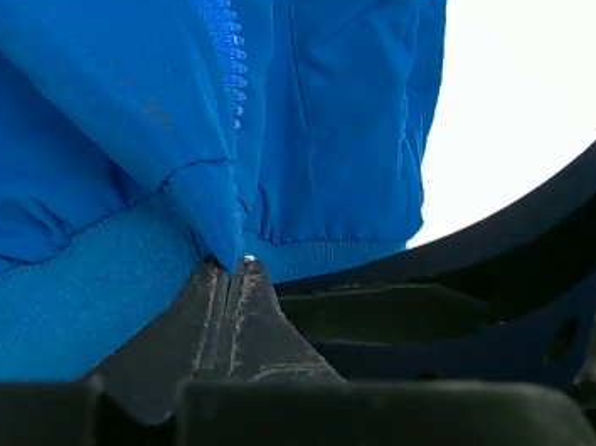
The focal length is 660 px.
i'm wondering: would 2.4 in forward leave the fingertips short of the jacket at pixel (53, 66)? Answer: No
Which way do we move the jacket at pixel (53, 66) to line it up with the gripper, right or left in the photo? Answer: Right
